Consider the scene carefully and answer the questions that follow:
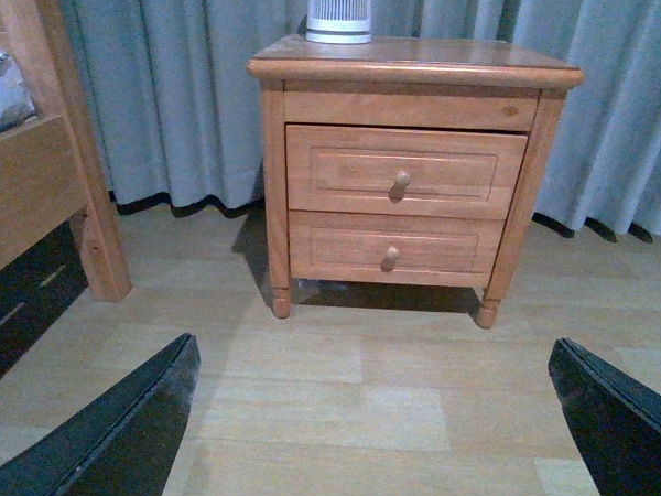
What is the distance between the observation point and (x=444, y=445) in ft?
2.063

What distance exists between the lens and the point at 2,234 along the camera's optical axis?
0.586 meters

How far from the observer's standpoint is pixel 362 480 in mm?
584

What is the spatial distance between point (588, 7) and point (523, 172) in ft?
1.650

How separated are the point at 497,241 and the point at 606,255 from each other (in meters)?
0.552

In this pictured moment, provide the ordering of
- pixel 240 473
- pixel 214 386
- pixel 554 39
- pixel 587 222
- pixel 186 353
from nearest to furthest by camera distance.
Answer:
pixel 186 353 → pixel 240 473 → pixel 214 386 → pixel 554 39 → pixel 587 222

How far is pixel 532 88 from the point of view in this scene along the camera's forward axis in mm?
612

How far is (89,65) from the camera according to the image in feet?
3.186

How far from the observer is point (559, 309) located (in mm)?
909

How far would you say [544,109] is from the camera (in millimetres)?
617

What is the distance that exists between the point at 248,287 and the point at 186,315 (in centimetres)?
15.2

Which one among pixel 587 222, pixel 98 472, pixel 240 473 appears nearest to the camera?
pixel 98 472

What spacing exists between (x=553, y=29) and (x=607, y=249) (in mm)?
566

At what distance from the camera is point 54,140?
2.205ft

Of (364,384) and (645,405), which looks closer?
(645,405)

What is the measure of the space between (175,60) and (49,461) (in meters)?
1.066

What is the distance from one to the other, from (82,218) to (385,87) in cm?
57.3

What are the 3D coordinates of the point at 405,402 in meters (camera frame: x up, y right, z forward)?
(-0.249, 0.121, 0.699)

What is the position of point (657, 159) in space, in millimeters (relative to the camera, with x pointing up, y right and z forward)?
(220, 812, 1084)

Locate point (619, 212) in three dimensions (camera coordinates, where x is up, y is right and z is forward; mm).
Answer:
(93, 748, 1126)

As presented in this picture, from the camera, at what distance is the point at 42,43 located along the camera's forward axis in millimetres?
633

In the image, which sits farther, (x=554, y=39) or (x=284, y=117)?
(x=554, y=39)

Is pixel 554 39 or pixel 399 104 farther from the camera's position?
pixel 554 39
